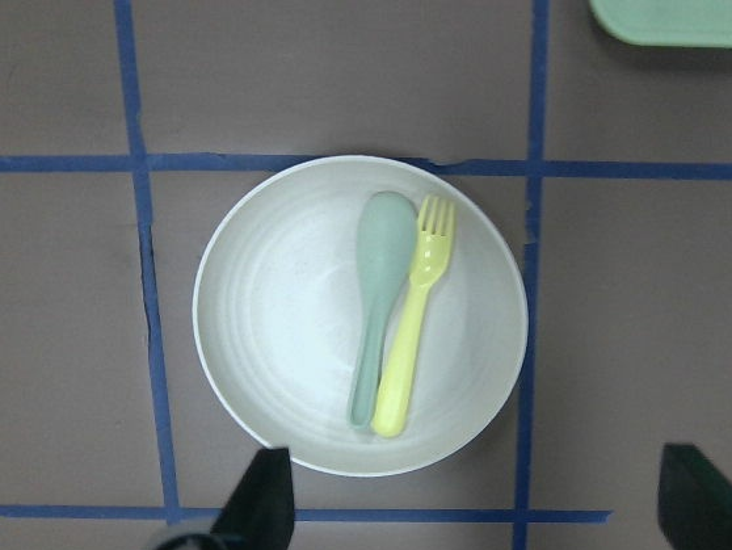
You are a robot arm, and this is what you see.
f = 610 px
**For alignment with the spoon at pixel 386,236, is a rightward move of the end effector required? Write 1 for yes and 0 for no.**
0

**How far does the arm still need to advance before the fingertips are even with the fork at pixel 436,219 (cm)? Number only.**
22.6

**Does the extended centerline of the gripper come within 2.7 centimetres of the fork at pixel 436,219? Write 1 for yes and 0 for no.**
0

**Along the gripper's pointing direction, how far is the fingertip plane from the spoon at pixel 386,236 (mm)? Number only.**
230

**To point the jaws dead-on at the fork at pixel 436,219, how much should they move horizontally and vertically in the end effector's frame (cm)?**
1.3 left, then 5.0 up

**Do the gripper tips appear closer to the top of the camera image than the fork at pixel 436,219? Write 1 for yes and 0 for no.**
0

